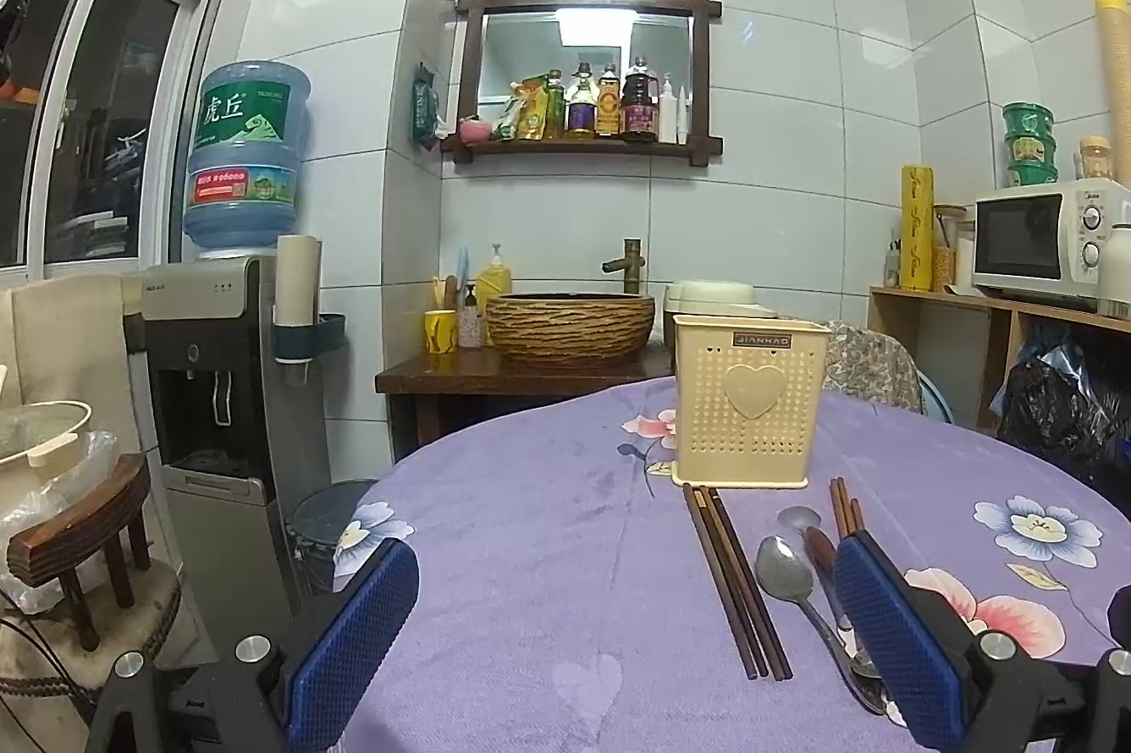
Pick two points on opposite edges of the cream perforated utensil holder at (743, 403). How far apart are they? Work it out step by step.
True size ≈ 13.1 cm
Edges: (678, 399), (817, 406)
Size in pixels = √((817 − 678)² + (406 − 399)²) = 139 px
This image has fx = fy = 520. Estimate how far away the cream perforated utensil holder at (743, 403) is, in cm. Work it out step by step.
Distance from the camera = focal length × true size / size in pixels = 520 × 13.1 / 139 = 49.0 cm
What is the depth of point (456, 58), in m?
1.25
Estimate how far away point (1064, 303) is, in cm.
77.5
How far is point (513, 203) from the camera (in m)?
1.37
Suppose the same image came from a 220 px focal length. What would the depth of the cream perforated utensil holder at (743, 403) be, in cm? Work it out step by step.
Distance from the camera = focal length × true size / size in pixels = 220 × 13.1 / 139 = 20.7 cm
